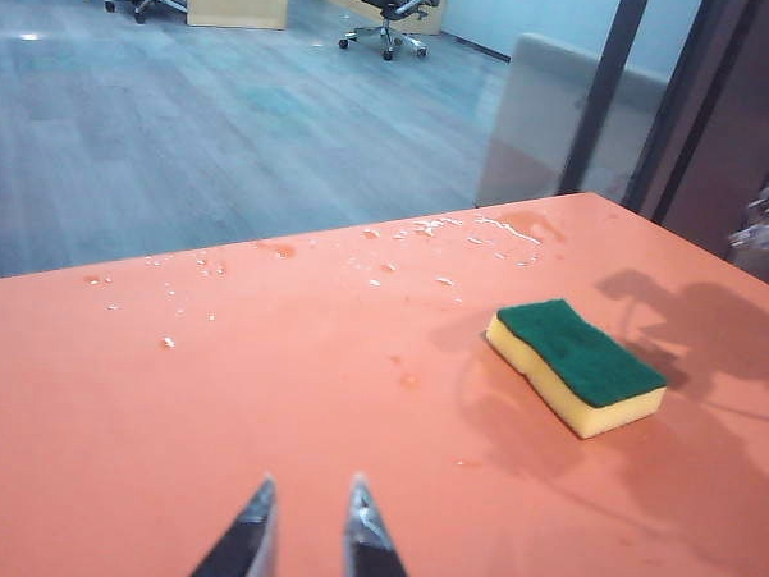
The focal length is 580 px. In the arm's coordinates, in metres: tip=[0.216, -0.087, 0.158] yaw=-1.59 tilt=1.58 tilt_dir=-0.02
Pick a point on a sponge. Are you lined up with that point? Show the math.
Sponge: pixel (596, 385)
Where the gripper would land if it went straight down: below the picture
Error right in the picture ≈ 0.161 m
Error up in the picture ≈ 0.224 m
Picture right, in the arm's axes = (cos(yaw), sin(yaw)) = (cos(-1.59), sin(-1.59)) = (-0.019, -1.000)
Picture up, in the arm's axes = (-sin(yaw), cos(yaw)) = (1.000, -0.019)
Move = error right × picture right + error up × picture up = 0.161 × (-0.019, -1.000) + 0.224 × (1.000, -0.019) = (0.221, -0.165) m
Goal = tip + move = (0.216, -0.087) + (0.221, -0.165) = (0.437, -0.252) m
Length of the move = √(0.221² + (-0.165)²) = 0.276 m
Lined up (within 0.02 m)? 0.276 ≥ 0.02, so no
